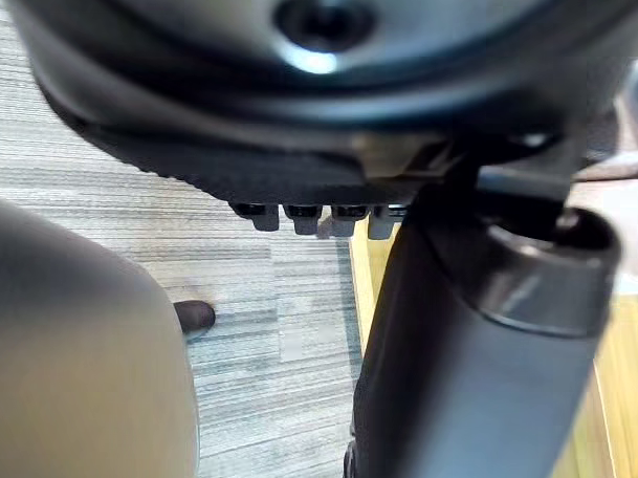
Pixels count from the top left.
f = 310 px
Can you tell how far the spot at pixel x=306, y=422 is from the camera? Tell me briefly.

That's 549 mm.

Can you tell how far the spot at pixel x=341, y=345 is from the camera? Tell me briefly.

That's 597 mm.

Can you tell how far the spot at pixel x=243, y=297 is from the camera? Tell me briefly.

That's 558 mm.

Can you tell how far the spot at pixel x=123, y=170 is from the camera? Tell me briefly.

That's 533 mm.

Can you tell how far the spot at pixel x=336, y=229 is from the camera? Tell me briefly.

That's 124 mm.

